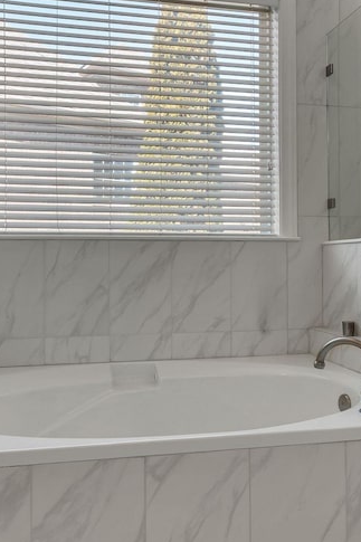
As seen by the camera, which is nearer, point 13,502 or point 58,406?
point 13,502

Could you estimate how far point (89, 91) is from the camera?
236 cm

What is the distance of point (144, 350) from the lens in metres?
2.42

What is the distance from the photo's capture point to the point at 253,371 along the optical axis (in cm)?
230

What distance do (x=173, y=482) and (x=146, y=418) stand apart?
773 millimetres

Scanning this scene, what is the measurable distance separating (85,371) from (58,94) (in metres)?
1.17

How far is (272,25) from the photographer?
260 centimetres

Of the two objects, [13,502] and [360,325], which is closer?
[13,502]

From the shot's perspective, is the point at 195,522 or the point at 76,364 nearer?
the point at 195,522

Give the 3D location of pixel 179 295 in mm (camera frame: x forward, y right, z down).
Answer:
(2460, -8, 107)

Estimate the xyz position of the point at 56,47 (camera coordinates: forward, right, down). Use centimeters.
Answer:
(232, -53, -95)

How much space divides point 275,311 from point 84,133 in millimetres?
1182

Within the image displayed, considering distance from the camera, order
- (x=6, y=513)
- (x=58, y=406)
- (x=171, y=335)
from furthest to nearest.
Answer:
(x=171, y=335) > (x=58, y=406) > (x=6, y=513)

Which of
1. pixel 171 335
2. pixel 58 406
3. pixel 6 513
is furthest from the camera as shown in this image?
pixel 171 335

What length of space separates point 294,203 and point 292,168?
167 millimetres

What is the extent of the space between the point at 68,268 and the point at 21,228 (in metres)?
0.26

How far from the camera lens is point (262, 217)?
2.61 meters

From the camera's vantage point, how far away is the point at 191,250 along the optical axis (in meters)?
2.47

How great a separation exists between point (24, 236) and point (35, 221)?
3.4 inches

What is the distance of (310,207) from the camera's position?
266 cm

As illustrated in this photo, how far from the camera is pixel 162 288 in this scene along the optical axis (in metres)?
2.44

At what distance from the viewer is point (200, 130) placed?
98.5 inches

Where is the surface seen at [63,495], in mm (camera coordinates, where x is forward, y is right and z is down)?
(1362, -290, 552)
